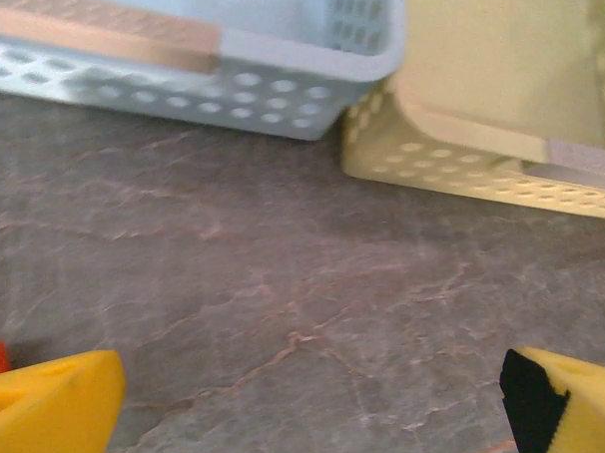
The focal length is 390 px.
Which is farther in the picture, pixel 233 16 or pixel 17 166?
pixel 233 16

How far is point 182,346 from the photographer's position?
0.593 ft

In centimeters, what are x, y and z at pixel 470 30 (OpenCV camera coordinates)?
(11.4, -13.3, 26.3)

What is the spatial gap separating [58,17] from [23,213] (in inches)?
3.85

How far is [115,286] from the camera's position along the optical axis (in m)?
0.18

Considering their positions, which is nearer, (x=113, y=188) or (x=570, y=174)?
(x=570, y=174)

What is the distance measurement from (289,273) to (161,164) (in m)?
0.09

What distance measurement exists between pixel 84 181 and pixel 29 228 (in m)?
0.03

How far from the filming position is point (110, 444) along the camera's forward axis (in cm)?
16.6

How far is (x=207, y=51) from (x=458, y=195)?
16.5 cm

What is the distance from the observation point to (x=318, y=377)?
0.633 feet

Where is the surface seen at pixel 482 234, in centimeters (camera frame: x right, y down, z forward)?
(10.8, 0.5, 23.4)

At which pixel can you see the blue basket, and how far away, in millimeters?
(239, 64), 139 millimeters

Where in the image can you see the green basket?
(468, 154)

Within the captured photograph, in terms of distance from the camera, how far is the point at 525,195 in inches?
8.65

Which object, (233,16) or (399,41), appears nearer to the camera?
(399,41)

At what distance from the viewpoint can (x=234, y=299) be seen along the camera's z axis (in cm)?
19.1

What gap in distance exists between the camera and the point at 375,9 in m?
0.16

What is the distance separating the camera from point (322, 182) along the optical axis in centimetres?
21.6
